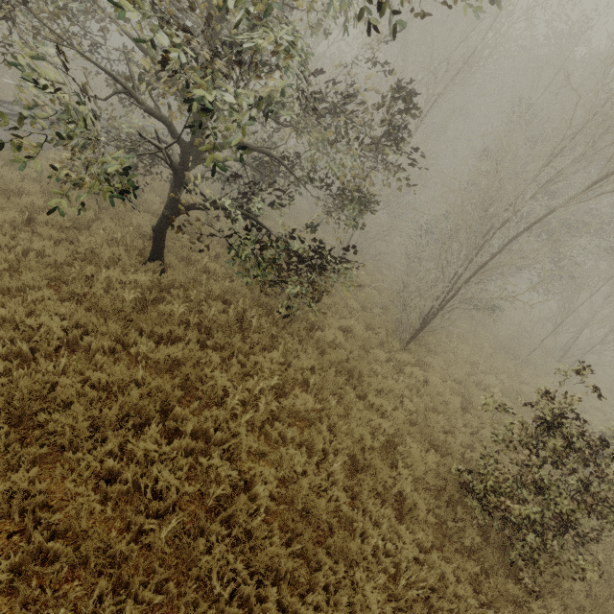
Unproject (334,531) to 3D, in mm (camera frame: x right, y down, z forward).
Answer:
(392, 3209, 4398)

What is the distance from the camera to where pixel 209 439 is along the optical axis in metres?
5.13

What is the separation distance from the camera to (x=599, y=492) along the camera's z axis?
4.35 m

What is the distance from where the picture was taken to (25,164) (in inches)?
160

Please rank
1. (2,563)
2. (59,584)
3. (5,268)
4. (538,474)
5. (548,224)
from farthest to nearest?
(548,224)
(5,268)
(538,474)
(59,584)
(2,563)

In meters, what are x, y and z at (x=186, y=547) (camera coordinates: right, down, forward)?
(-1.43, 2.85, 3.64)

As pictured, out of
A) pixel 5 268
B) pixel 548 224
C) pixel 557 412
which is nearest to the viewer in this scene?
pixel 557 412

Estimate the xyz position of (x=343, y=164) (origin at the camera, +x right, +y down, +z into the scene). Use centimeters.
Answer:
(83, -319, 687)

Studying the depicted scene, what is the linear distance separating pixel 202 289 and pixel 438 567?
7309 millimetres

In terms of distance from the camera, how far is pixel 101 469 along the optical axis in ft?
13.7

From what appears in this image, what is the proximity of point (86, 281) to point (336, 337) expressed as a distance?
260 inches

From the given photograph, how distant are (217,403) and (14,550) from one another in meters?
2.83

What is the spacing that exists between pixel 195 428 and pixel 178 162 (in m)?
6.08

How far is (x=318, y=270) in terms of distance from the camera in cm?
770

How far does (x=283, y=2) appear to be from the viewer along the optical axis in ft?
17.9

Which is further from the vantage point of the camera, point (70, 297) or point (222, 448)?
point (70, 297)

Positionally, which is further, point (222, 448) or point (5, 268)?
point (5, 268)

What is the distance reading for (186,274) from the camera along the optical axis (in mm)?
8695

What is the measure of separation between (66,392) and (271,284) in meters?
4.13

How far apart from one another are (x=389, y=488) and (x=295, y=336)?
14.0 feet

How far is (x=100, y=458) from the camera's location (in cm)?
397

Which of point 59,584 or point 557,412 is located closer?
point 59,584

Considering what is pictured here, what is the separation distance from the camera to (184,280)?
336 inches
